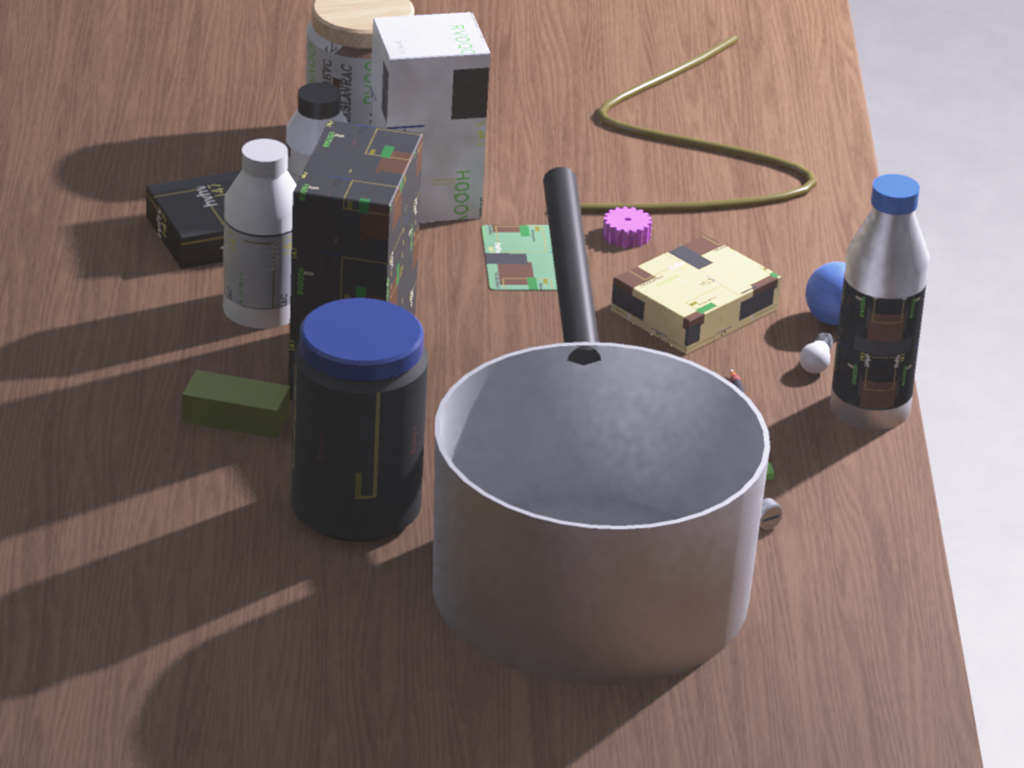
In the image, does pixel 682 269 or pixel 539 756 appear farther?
pixel 682 269

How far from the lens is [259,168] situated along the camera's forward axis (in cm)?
258.6

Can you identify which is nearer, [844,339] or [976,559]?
[844,339]

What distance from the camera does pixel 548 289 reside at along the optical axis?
2698 millimetres

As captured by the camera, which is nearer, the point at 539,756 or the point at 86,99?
the point at 539,756

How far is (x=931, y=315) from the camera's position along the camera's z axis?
4.324 metres

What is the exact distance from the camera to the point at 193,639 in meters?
2.346

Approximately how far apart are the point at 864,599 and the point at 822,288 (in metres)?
0.311

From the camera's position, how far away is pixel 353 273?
2.506m

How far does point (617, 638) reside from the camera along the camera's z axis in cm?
231.0

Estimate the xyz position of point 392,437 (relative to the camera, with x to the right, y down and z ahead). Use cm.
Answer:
(-7.3, 3.3, 239.6)

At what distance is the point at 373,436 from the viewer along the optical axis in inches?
94.11

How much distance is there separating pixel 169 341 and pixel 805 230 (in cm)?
47.2

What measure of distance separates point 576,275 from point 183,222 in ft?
1.152

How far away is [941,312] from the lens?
4330 millimetres

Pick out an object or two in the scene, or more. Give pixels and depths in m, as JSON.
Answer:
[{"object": "block", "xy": [236, 404], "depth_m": 2.523}, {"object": "box", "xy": [695, 294], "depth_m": 2.652}]

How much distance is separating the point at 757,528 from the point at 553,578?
0.141 m

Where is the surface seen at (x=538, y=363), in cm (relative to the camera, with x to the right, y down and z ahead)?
(1.6, -1.3, 242.6)
